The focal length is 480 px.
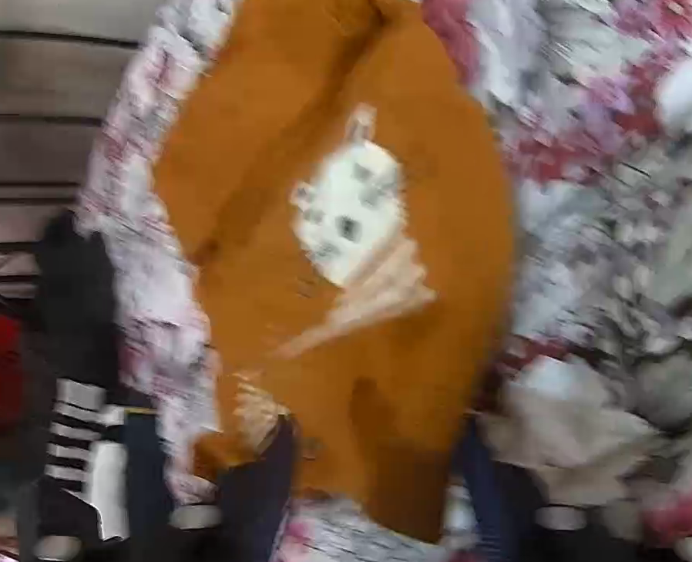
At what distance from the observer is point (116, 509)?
0.474m

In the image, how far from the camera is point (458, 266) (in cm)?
15.8

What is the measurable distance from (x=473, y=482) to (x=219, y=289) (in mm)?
303

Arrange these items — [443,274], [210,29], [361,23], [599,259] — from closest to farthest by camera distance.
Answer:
[599,259]
[443,274]
[361,23]
[210,29]

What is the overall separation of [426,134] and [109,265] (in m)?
0.540

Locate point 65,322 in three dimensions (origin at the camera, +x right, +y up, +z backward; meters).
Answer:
(-0.391, -0.052, -0.575)

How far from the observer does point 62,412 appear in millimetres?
499

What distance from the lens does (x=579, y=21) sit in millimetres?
121

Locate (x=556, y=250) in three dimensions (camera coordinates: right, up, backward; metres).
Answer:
(0.060, 0.009, -0.126)

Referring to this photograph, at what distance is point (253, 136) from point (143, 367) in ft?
1.232

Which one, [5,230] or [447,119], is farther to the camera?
[5,230]

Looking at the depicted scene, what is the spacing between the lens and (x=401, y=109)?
18.8 cm

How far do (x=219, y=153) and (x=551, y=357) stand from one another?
0.286m

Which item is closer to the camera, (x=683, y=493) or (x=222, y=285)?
(x=683, y=493)

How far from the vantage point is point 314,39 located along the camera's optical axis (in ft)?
0.796

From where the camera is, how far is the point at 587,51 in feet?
0.388

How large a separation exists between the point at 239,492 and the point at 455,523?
71 mm

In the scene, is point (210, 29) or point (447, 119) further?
point (210, 29)

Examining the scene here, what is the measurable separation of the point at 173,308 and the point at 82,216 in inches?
12.82

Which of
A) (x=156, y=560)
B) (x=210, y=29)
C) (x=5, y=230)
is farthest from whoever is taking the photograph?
(x=5, y=230)

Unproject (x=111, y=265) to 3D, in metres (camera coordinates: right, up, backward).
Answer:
(-0.317, 0.024, -0.587)

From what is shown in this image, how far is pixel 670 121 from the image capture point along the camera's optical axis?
9.9cm

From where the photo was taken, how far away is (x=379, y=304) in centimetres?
19.4
